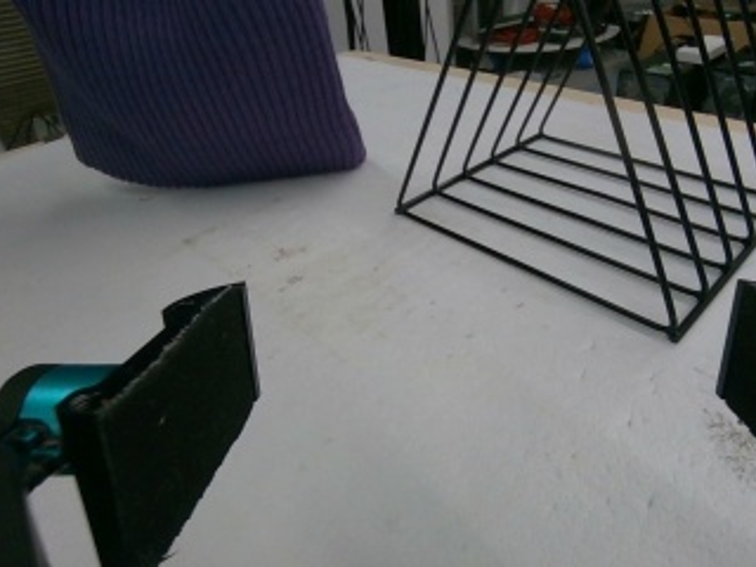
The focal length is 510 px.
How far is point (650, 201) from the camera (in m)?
0.329
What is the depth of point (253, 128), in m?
0.364
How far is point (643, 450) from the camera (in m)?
0.189
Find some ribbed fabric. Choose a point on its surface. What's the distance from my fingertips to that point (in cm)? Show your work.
Where the fingertips would meet: pixel (472, 322), depth ≈ 11.2 cm
Ribbed fabric: pixel (197, 81), depth ≈ 33.4 cm
Ahead = object depth - fingertip depth = 33.4 - 11.2 = 22.2 cm
Right of the fingertips ≈ -16.2 cm
Down from the fingertips ≈ -14.1 cm
Distance = √(ahead² + right² + down²) = √(22.2² + (-16.2)² + (-14.1)²) = 30.9 cm
